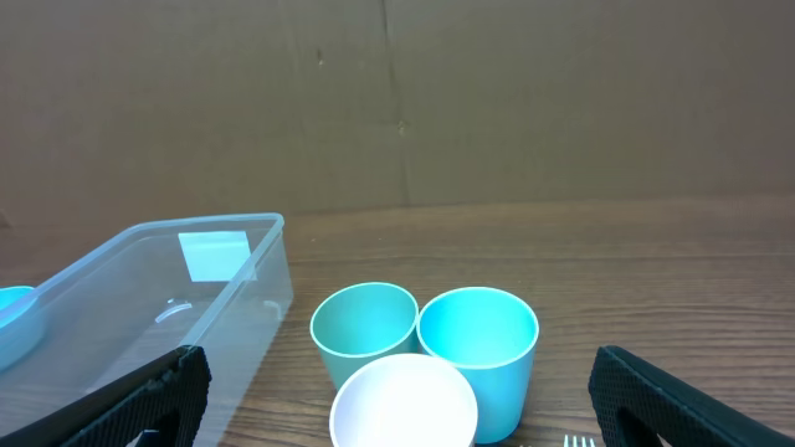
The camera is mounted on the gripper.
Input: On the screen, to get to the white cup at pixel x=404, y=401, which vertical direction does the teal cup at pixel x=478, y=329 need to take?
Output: Down
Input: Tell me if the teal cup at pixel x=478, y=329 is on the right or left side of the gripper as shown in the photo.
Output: Right
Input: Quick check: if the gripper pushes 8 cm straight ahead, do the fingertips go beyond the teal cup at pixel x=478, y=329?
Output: No
